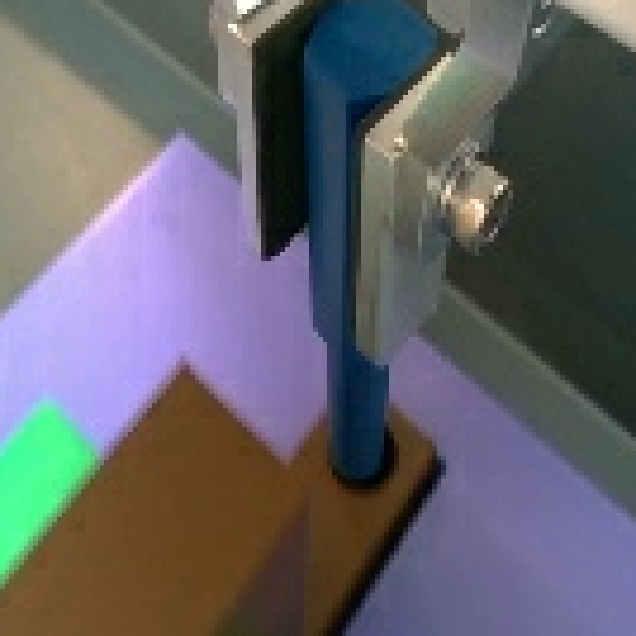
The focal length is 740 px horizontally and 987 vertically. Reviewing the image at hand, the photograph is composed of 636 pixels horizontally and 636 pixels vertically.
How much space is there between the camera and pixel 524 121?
265 mm

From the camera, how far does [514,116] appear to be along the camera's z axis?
10.49 inches

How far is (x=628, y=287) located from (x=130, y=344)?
0.171 meters

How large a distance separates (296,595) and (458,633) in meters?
0.077

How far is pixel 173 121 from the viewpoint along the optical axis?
1.151 feet

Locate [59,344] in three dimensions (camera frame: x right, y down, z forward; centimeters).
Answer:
(-8.1, 0.6, 23.0)

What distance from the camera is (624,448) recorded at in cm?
28.2

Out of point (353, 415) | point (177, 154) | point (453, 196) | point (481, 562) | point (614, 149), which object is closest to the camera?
point (453, 196)

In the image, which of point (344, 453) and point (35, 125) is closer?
point (344, 453)

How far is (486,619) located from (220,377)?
95 millimetres

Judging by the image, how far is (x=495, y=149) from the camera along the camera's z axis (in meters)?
0.276

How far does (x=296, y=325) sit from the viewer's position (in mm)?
237

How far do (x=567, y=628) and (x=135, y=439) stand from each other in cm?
13.1

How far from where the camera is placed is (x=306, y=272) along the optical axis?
0.248m

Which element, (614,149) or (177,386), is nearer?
(177,386)

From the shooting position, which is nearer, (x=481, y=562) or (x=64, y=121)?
(x=481, y=562)

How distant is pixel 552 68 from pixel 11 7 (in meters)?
0.273

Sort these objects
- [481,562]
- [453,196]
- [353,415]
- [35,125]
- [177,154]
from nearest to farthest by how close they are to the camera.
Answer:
1. [453,196]
2. [353,415]
3. [481,562]
4. [177,154]
5. [35,125]

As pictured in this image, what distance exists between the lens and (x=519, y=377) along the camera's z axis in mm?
294

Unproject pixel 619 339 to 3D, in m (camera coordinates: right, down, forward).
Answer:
(0.110, 0.006, 0.274)

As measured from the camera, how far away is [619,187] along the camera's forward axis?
25.2 centimetres

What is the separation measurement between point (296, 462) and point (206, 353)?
4.5 cm

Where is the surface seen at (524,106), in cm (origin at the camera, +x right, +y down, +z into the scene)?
(7.1, -5.4, 26.2)
